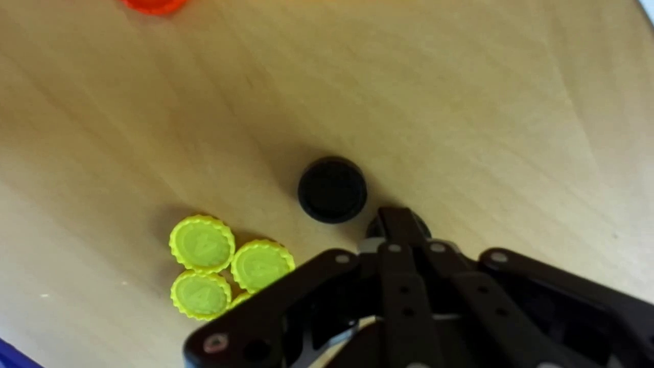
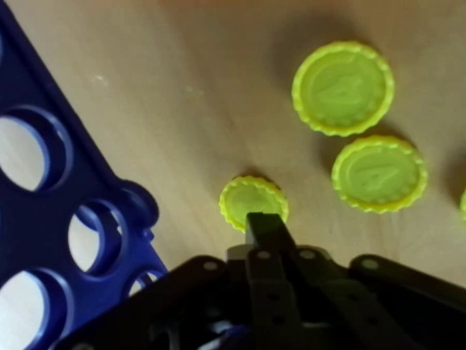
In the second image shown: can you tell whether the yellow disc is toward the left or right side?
right
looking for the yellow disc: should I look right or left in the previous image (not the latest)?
left
